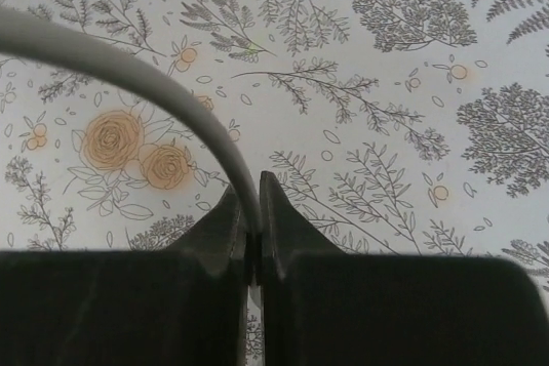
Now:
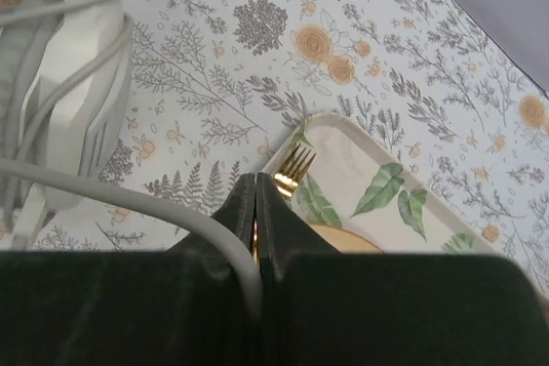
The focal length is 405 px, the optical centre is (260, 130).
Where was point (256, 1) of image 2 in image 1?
[497, 91]
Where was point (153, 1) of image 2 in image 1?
[312, 114]
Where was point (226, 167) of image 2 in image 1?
out of view
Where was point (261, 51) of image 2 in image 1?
[525, 188]
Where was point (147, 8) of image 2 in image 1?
[303, 128]
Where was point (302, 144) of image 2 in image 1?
out of view
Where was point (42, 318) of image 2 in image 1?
on the gripper
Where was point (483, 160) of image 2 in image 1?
out of view
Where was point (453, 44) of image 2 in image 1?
out of view
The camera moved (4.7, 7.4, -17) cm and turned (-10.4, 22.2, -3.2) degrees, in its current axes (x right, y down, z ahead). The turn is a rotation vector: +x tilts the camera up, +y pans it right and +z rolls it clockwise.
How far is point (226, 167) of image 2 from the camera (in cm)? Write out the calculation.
Match in image 1: out of view, so can't triangulate
Estimated depth ~ 38.7 cm
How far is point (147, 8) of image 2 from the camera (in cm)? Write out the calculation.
Match in image 1: (303, 128)
Lens distortion: small
With the camera's turn undone = (303, 128) rotated by (10.4, -22.2, 3.2) degrees = (144, 49)
Parallax in y = 49 - 8 = 41 px
Pixels from centre = 49 - 130 = -81 px
Depth = (focal length * move down - pixels from centre * move ahead) / parallax = (405 * 7.4 - (-81) * (-17)) / 41 = (2997 - 1377) / 41 = 1620 / 41 = 39.5 cm
